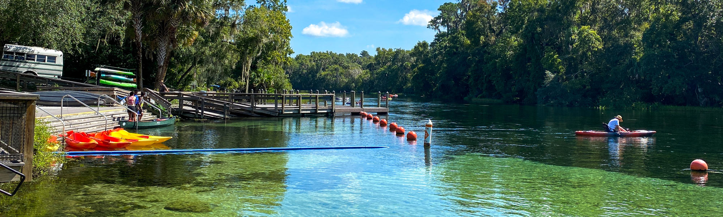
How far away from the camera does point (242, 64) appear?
50375mm

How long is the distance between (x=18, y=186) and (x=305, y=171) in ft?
24.2

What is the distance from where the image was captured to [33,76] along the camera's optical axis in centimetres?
3067

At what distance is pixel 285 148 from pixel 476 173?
641cm

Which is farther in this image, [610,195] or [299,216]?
[610,195]

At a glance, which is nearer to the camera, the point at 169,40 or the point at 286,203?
the point at 286,203

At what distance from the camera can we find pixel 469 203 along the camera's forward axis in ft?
34.4

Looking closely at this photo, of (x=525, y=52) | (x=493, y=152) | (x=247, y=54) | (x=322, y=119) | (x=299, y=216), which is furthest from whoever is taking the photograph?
(x=525, y=52)

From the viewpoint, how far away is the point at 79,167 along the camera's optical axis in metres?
13.4

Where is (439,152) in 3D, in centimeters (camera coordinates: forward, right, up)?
(1819, 251, -142)

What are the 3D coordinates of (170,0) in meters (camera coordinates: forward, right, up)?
(33.41, -11.25, 6.36)

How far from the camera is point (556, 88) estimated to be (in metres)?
66.2

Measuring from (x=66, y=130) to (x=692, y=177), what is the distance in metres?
18.2

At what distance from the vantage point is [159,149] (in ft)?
56.7

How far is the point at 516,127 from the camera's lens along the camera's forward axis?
30734 millimetres

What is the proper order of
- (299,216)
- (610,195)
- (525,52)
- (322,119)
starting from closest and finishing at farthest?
(299,216) < (610,195) < (322,119) < (525,52)

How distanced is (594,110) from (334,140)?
4085cm

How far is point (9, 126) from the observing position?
820cm

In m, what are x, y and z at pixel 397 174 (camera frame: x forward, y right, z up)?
(13.66, 0.86, -1.60)

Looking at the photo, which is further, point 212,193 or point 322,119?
point 322,119

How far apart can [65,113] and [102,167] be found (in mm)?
9771

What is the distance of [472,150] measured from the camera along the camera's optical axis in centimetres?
1886

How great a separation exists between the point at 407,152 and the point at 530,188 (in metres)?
6.61
